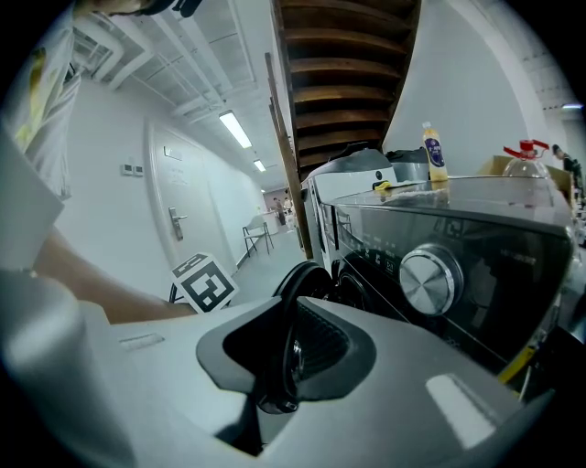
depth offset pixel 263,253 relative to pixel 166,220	1.63 m
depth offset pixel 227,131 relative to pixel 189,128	0.65 m
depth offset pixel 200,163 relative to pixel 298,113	0.64 m
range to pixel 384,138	1.32 m
